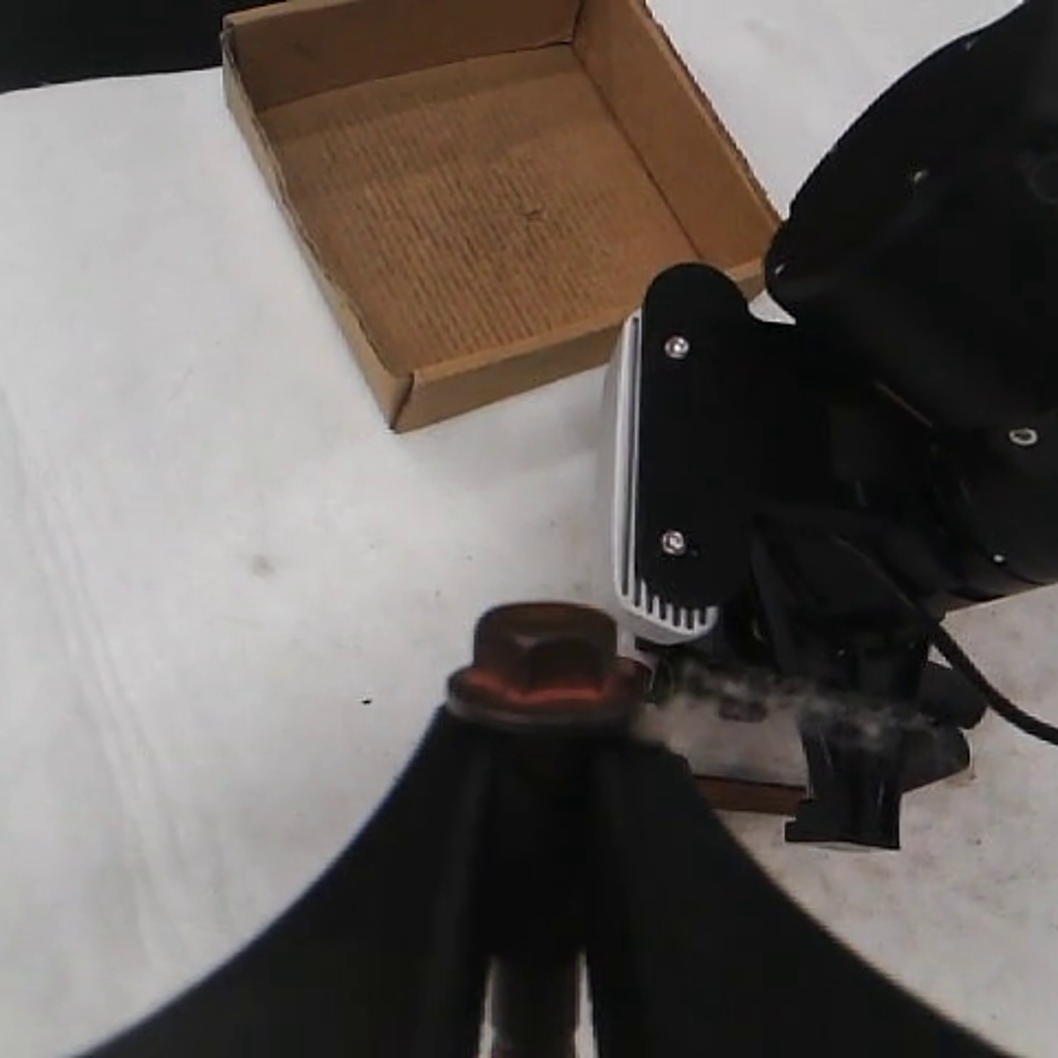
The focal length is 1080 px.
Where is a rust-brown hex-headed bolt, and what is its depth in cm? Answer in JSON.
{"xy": [547, 666], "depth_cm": 10.5}
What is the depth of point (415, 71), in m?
0.435
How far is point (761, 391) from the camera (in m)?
0.234
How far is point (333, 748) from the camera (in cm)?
32.5
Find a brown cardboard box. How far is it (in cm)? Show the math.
Position in the image: (488, 170)
Endpoints: (305, 242), (682, 64)
Size in the image = √((682 − 305)² + (242 − 64)²) = 417 px
Actual size ≈ 16.1 cm
Depth = focal length × actual size / size in the image = 1080 × 16.1 / 417 = 41.7 cm
